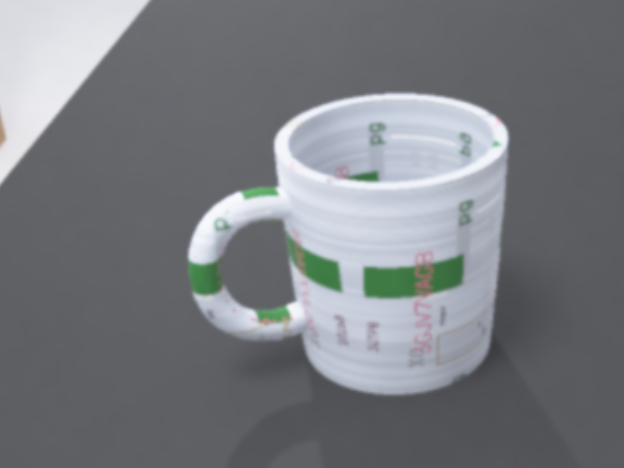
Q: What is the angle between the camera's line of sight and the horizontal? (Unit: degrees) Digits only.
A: 29
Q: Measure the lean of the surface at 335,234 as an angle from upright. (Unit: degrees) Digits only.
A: 2
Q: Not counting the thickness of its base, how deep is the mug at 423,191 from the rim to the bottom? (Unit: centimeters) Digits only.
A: 7.4
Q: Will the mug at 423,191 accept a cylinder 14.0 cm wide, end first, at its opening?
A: Nope
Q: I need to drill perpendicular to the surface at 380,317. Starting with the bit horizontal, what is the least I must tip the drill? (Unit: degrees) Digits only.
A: 4
